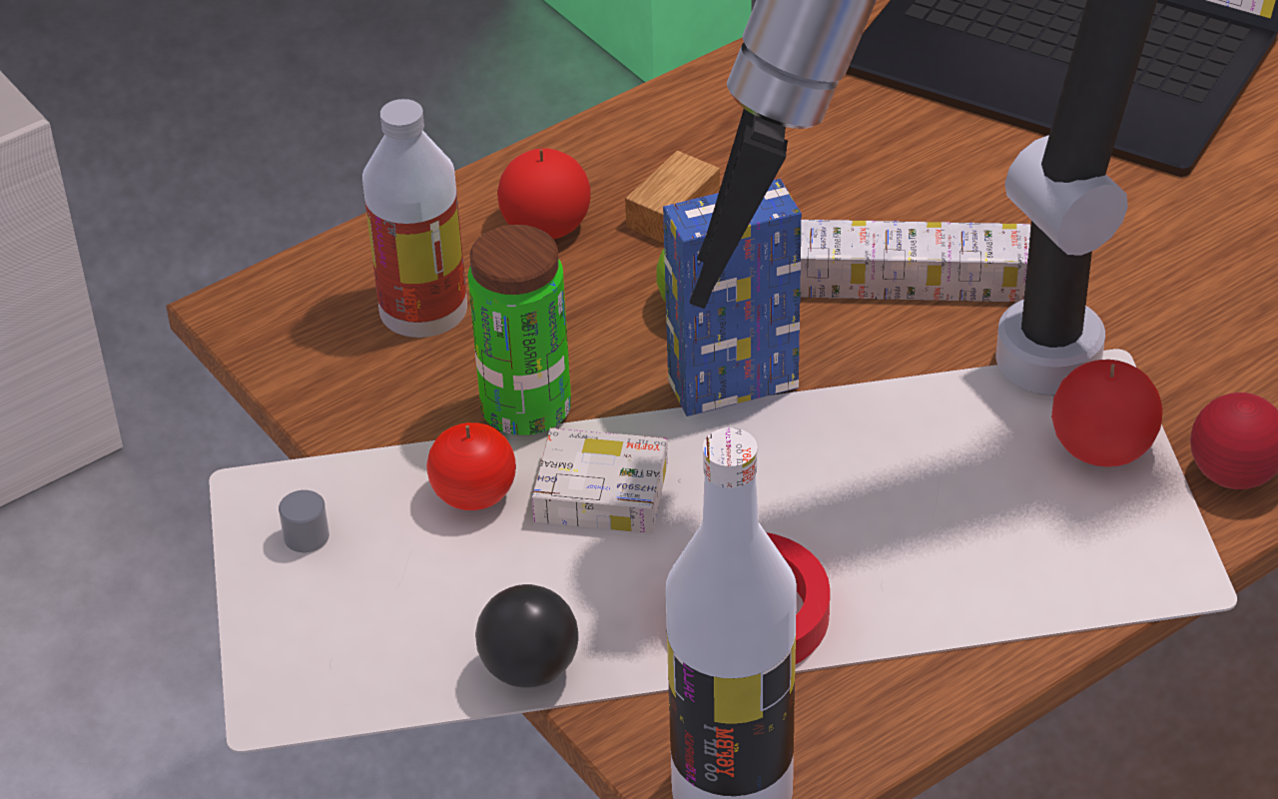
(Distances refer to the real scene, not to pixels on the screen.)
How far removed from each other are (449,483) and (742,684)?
0.347 meters

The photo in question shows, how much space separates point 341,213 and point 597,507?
55.34 inches

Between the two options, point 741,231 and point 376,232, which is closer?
point 741,231

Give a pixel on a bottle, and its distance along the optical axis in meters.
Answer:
(413, 227), 1.926 meters

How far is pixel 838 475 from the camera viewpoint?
1880 mm

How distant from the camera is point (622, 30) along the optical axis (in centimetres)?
332.3

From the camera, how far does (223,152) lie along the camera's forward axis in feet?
10.701

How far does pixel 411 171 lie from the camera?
1.906 meters

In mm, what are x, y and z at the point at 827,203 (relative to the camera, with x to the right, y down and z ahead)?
(147, -153, 2099)

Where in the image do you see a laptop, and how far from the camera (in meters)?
(1032, 56), 2.209 meters

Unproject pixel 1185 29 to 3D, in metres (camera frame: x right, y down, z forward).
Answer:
(0.453, -0.307, 2.228)

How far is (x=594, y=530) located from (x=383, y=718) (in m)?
0.211

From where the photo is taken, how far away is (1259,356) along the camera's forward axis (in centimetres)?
196.0

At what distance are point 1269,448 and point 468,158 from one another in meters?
1.588

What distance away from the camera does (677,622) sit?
1.548m

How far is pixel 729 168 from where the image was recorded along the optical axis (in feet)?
5.638

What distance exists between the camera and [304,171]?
10.599ft

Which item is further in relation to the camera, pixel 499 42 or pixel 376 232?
pixel 499 42
